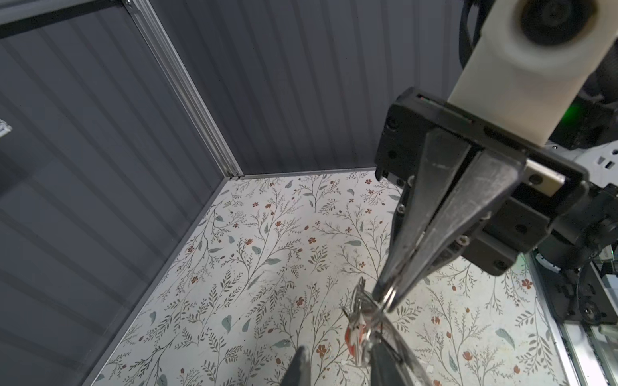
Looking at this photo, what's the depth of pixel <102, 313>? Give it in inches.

21.7 in

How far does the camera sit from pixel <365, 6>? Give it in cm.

51.7 cm

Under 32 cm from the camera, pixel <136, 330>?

no

